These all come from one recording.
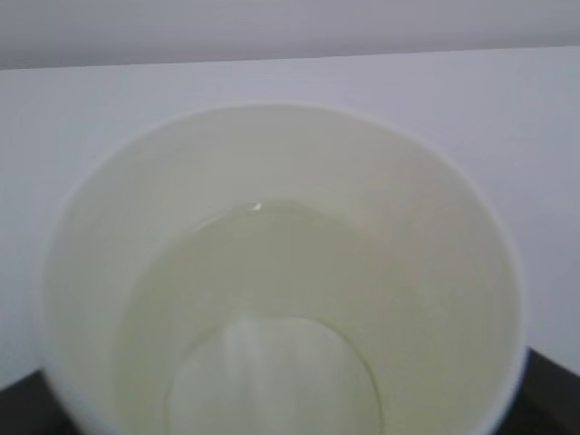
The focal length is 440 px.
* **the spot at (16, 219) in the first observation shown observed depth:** 0.18 meters
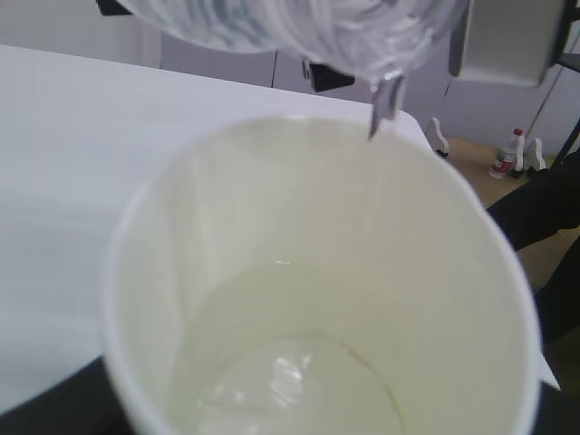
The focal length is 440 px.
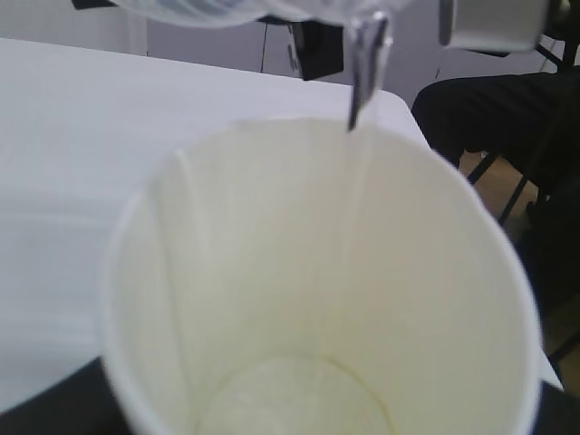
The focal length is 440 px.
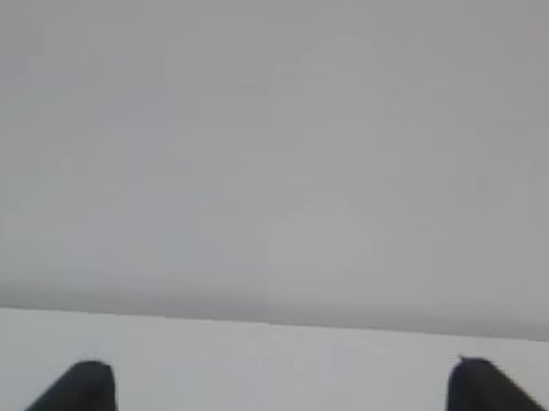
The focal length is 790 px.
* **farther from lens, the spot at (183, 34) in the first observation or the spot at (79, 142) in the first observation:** The spot at (183, 34) in the first observation
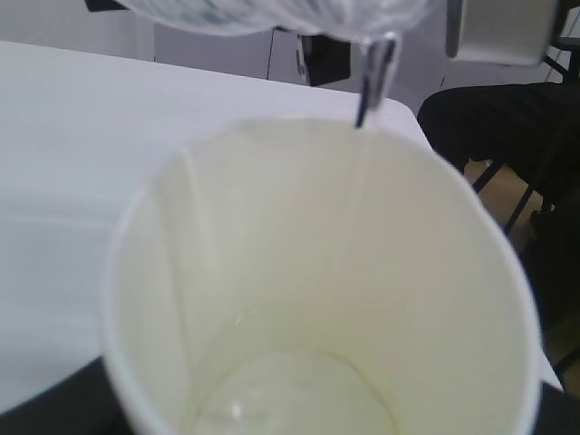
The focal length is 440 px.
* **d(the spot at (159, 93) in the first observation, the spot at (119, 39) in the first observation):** 0.09 meters
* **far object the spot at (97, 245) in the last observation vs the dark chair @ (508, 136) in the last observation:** The dark chair @ (508, 136) in the last observation
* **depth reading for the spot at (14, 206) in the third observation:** 0.26 meters
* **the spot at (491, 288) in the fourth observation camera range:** 0.63 meters
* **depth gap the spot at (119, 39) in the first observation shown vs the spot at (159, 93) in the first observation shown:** 0.06 meters
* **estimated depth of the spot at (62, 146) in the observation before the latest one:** 0.55 meters
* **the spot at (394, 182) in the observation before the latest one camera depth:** 0.57 meters
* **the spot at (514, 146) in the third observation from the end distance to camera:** 1.04 meters
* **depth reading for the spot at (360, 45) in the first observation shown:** 0.37 meters
